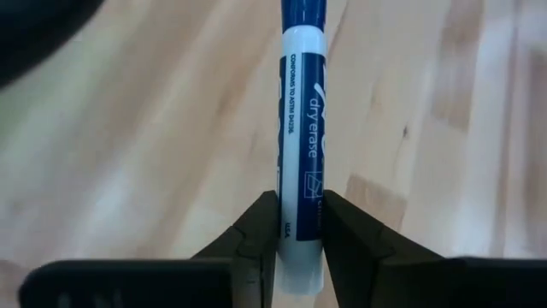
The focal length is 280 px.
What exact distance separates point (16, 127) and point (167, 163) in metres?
0.08

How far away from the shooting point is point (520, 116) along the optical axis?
251 millimetres

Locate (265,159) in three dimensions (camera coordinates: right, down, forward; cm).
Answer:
(-0.6, 0.2, 18.1)

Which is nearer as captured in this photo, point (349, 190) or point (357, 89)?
point (349, 190)

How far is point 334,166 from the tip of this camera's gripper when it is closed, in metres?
0.09

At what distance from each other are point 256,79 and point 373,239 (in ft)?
0.49

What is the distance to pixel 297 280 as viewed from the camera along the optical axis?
0.294ft

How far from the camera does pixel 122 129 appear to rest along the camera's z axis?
163mm

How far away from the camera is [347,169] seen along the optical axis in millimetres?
194

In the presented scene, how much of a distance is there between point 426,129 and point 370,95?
54 millimetres

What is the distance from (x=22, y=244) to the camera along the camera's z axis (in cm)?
13.8

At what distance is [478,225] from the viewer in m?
0.21

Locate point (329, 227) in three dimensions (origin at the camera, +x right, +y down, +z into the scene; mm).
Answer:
(17, 22, 88)

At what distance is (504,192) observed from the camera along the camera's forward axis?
225 mm

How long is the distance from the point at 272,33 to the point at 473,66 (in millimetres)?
191

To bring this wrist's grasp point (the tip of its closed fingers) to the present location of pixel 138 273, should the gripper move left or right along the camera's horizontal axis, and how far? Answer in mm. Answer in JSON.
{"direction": "left", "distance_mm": 28}

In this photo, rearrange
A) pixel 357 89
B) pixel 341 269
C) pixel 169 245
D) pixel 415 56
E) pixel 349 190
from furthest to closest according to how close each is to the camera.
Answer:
pixel 415 56
pixel 357 89
pixel 349 190
pixel 169 245
pixel 341 269

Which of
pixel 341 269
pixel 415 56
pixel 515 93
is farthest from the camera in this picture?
pixel 515 93

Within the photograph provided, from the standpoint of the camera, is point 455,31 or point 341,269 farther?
point 455,31

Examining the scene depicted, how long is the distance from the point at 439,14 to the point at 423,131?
0.412ft

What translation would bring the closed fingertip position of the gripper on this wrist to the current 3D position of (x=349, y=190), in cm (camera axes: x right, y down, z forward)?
(4.1, 0.4, 8.1)

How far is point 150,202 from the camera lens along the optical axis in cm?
15.7

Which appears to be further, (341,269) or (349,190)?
(349,190)

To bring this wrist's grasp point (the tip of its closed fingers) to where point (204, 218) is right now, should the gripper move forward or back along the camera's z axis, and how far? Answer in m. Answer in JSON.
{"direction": "forward", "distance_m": 0.053}

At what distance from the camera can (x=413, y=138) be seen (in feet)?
0.70

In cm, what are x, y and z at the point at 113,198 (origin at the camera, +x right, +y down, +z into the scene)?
(-9.0, 2.3, 15.3)
